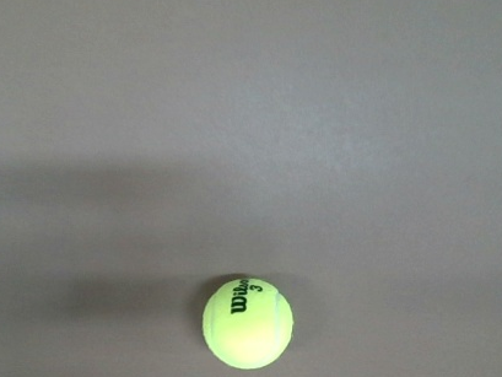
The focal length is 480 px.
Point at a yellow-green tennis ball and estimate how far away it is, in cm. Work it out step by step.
Position in the image: (247, 321)
Edges: (216, 291), (279, 355)
Size in the image = sqrt((279 - 216)**2 + (355 - 291)**2) = 90 px
True size ~ 6.5 cm
Distance from the camera = focal length * true size / size in the image = 480 * 6.5 / 90 = 34.7 cm
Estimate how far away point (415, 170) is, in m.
0.38
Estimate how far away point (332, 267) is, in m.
0.39
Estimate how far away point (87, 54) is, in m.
0.35
